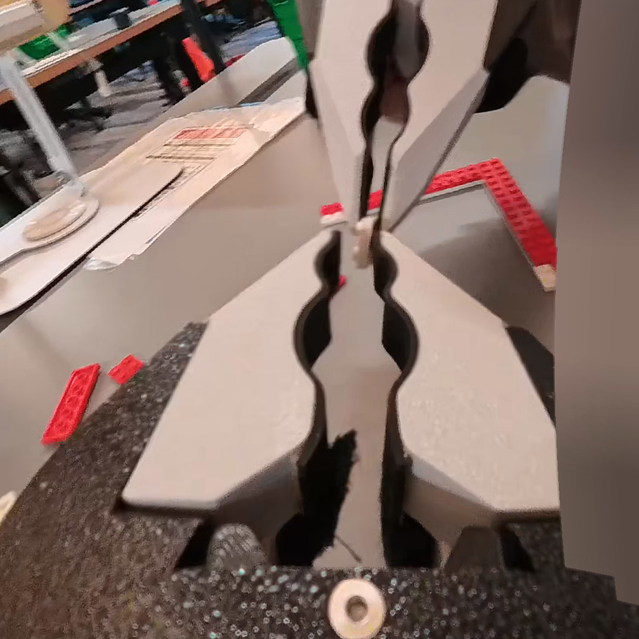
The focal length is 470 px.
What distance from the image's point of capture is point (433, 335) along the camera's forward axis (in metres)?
0.092

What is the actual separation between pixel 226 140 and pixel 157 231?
0.540 ft

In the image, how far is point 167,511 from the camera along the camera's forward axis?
0.219 ft

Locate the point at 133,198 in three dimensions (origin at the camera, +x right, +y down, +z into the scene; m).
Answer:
(-0.178, -0.120, 0.461)

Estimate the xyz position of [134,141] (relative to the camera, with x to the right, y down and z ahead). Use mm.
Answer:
(-241, -238, 622)

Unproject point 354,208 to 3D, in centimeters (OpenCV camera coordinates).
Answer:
(1.2, -3.8, 15.4)

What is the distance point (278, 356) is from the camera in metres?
0.090

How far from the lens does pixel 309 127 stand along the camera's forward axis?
0.470 metres

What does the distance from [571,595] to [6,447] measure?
293 millimetres

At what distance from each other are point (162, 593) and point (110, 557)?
11mm

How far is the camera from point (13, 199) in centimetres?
186.2

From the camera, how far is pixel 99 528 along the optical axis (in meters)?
0.065

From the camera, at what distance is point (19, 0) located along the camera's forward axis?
41.7 centimetres

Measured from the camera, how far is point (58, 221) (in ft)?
1.481

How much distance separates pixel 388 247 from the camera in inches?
4.80
